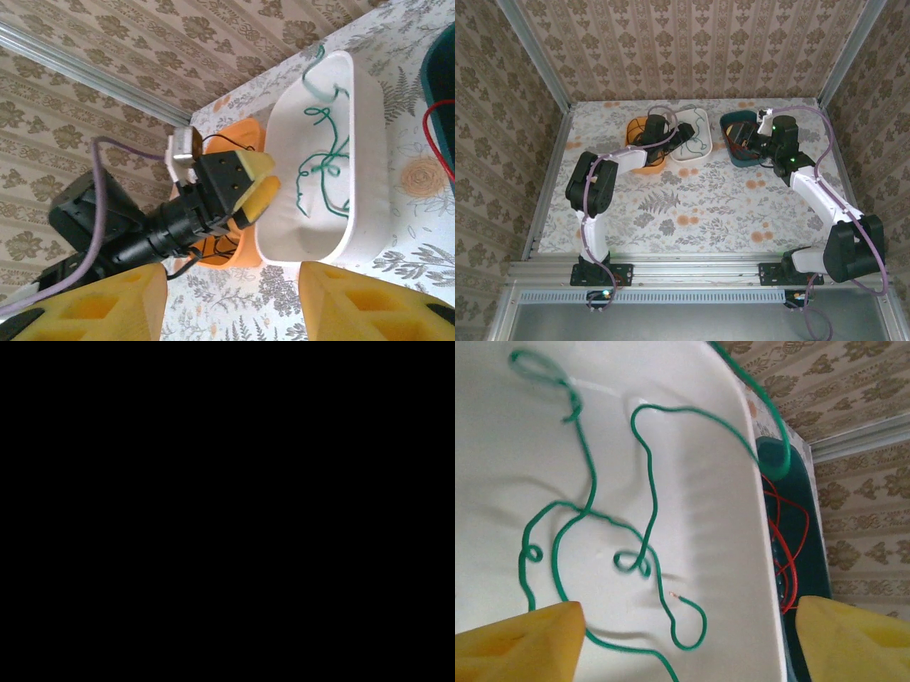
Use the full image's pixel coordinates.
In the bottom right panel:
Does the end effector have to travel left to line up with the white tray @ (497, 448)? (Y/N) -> Y
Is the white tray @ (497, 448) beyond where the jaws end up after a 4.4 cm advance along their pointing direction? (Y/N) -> Y
